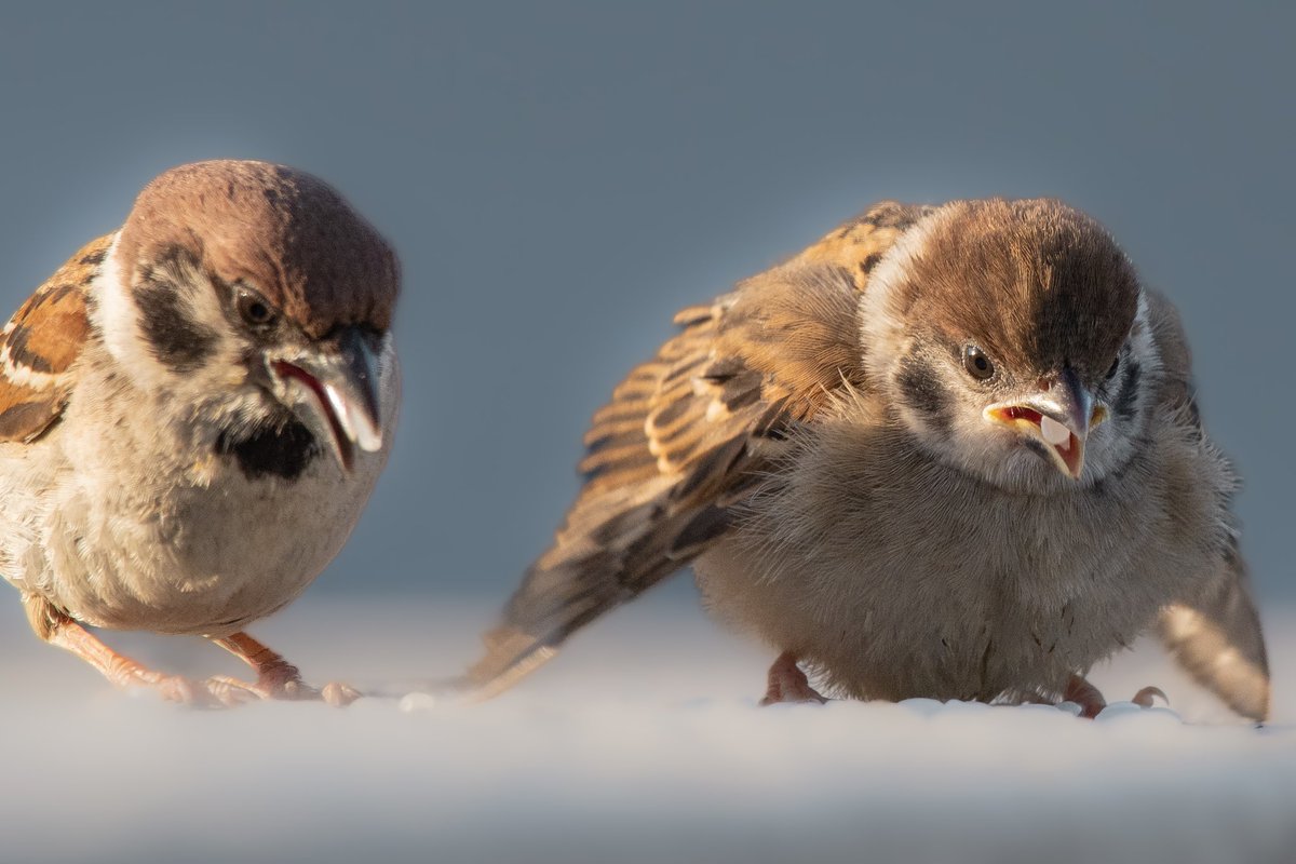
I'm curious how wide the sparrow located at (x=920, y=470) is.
6.2 cm
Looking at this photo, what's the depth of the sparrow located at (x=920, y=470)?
24.8 cm
